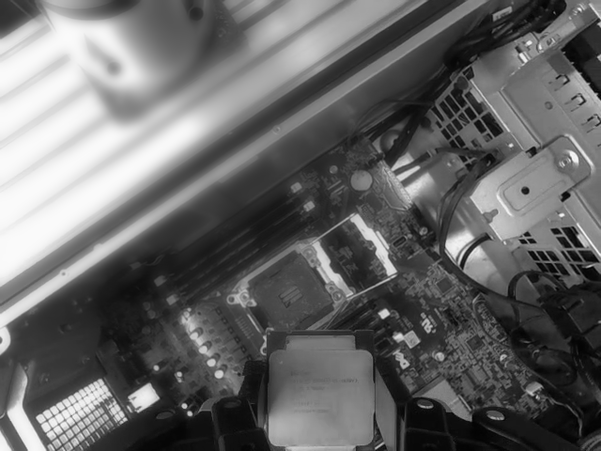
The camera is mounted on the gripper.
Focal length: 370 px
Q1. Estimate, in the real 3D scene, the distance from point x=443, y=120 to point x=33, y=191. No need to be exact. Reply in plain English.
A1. Just about 41 centimeters.

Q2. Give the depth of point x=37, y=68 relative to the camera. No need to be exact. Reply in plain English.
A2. 38 centimeters.

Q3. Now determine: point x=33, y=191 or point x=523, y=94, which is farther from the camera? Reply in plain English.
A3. My answer is point x=33, y=191.

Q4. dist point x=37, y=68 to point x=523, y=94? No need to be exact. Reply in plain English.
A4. Roughly 46 centimeters.

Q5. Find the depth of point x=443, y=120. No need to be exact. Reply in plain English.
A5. 34 centimeters or so.

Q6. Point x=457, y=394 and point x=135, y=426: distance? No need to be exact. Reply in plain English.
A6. Estimated: 31 centimeters.

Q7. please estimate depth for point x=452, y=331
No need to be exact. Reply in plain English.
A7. About 34 centimeters.

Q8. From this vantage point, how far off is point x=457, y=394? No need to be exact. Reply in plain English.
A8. That's 33 centimeters.

